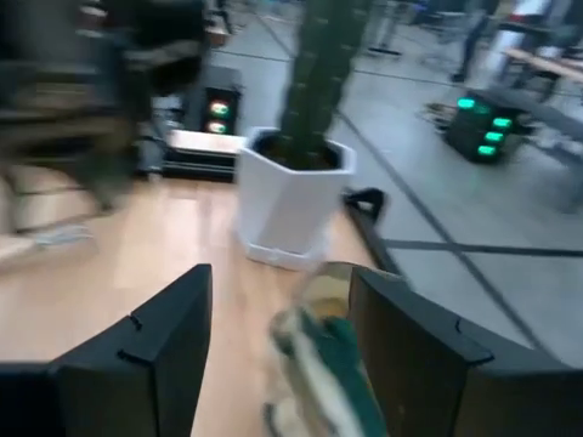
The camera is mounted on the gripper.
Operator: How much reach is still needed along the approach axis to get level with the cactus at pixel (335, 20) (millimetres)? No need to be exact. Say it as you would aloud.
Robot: three hundred twenty millimetres
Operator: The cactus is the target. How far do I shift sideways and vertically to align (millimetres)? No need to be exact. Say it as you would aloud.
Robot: right seventy-two millimetres / up one hundred one millimetres
